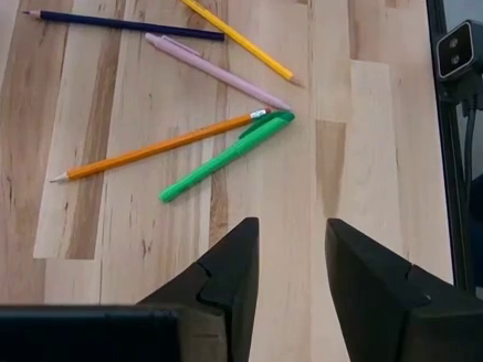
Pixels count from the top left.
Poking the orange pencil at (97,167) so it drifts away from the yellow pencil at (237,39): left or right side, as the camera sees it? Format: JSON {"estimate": "right"}
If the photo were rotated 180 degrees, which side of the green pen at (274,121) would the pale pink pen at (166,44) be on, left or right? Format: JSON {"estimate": "right"}
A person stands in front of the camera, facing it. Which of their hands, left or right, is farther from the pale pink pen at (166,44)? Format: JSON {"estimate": "left"}
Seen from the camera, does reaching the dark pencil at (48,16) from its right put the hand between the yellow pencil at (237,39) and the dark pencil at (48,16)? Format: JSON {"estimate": "yes"}
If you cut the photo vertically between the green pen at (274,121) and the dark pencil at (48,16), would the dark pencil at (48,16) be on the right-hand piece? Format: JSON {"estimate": "no"}
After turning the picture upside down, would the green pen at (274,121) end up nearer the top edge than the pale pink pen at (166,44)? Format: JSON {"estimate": "yes"}
